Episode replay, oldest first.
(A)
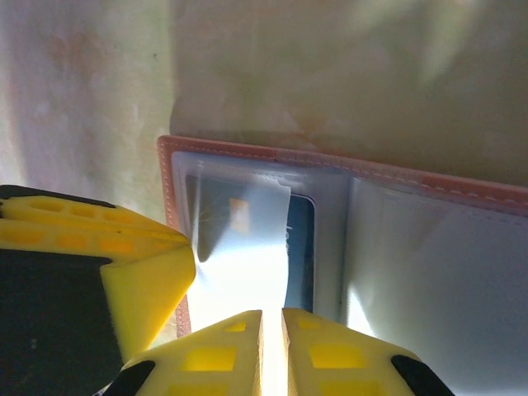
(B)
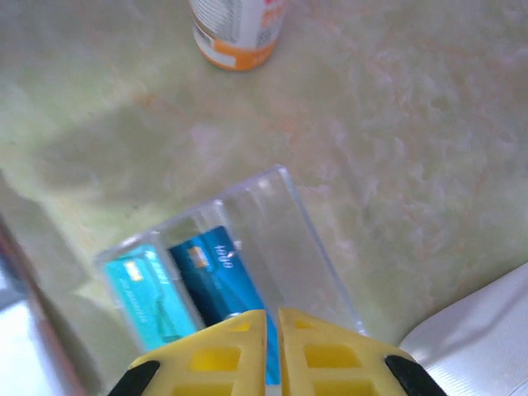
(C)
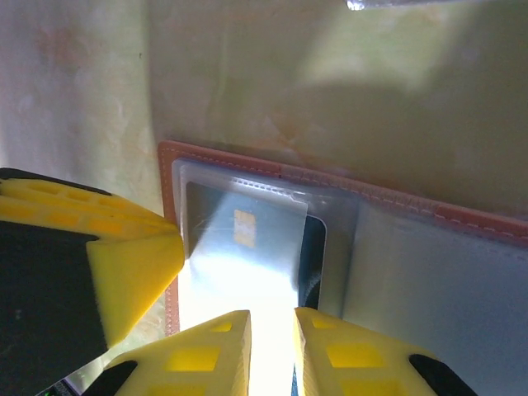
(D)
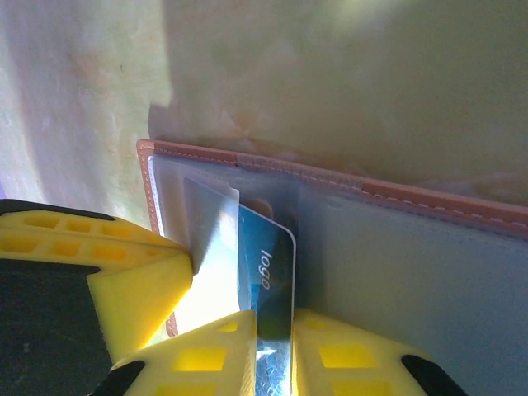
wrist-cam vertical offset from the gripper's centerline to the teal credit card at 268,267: up: 2.0 centimetres
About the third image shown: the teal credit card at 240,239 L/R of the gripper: left
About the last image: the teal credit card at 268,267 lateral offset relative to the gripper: left: 0.1 centimetres
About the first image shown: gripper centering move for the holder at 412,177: right: 3.4 centimetres / up: 4.4 centimetres
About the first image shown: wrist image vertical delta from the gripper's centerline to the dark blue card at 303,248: up: 1.6 centimetres
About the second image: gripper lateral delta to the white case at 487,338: right: 12.1 centimetres
